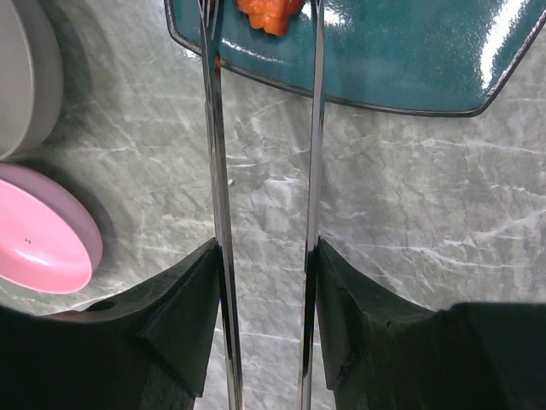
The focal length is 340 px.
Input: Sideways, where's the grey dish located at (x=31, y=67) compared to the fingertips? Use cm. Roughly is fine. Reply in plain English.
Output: The lateral move that lines the hand up with the grey dish located at (x=31, y=67) is 12 cm to the left.
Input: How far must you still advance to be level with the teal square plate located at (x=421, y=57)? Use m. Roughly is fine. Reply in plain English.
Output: Counting only the direction the gripper points, the teal square plate located at (x=421, y=57) is ahead of the jaw tips by 0.08 m.
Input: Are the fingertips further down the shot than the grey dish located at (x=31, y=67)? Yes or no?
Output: Yes.
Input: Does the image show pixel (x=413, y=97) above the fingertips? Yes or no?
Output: Yes.
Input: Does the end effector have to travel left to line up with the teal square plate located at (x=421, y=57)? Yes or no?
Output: no
